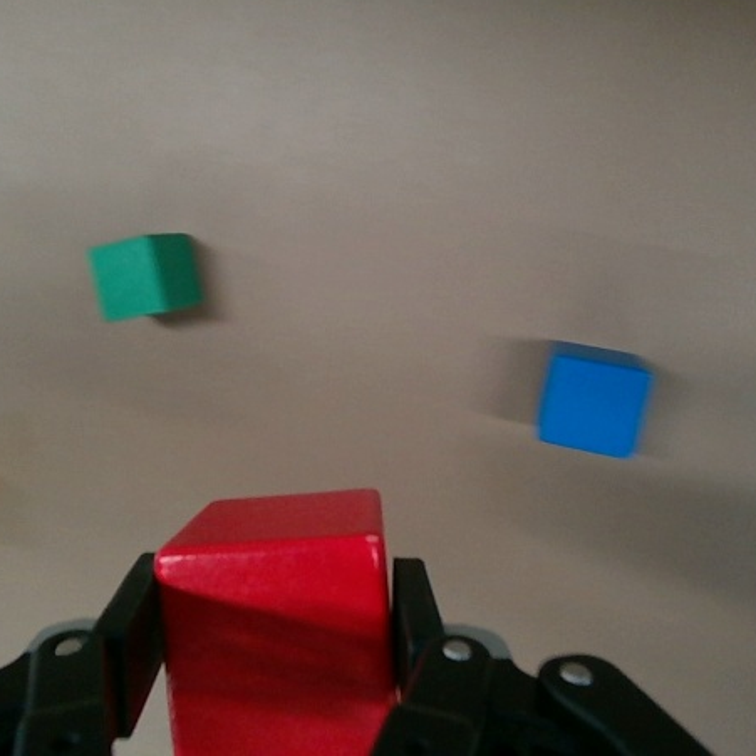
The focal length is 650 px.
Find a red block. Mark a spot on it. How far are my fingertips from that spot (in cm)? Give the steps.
Where the fingertips would meet: at (287, 592), depth ≈ 16.4 cm
Red block: at (275, 580), depth ≈ 14.4 cm
Ahead = object depth − fingertip depth = 14.4 − 16.4 = -2.0 cm
Right of the fingertips ≈ -0.1 cm
Down from the fingertips ≈ -1.0 cm
Total distance = √(ahead² + right² + down²) = √((-2.0)² + (-0.1)² + (-1.0)²) = 2.2 cm
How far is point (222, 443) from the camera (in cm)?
47.4
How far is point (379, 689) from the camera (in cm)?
14.4
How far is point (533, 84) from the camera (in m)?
0.364
